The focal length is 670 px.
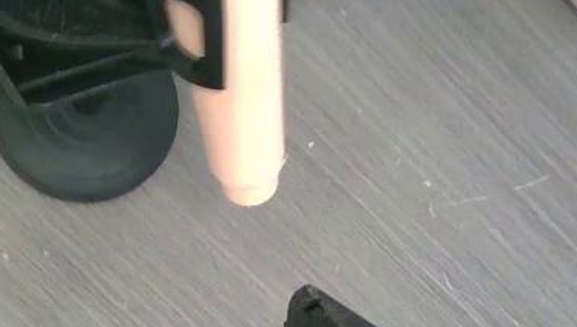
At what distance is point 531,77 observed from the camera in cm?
51.5

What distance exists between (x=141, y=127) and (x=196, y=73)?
7.36 inches

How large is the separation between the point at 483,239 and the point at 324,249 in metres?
0.117

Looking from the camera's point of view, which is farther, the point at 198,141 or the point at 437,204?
the point at 437,204

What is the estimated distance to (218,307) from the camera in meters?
0.408

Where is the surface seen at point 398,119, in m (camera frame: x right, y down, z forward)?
(0.070, -0.028, 0.471)

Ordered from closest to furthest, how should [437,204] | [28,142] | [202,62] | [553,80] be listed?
1. [202,62]
2. [28,142]
3. [437,204]
4. [553,80]

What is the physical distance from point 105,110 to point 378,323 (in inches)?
8.82

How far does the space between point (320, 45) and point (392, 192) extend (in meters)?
0.107

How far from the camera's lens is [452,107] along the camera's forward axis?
1.602 feet

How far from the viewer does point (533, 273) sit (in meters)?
0.499

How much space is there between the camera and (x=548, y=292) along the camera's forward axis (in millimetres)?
502

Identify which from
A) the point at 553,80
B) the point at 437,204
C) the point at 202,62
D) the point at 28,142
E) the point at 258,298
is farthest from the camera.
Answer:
the point at 553,80

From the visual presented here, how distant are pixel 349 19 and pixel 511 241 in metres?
0.189

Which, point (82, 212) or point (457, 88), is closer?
point (82, 212)

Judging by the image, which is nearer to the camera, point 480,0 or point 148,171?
point 148,171

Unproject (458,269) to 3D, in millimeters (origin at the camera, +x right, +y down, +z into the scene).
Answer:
(111, 72, 477)

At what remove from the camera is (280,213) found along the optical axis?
431 millimetres

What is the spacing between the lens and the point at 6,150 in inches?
14.10

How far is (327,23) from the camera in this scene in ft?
1.506

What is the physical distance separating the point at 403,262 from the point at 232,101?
27.5 cm

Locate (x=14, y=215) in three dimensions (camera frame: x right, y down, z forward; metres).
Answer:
(-0.159, 0.029, 0.366)

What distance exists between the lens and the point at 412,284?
46.2cm
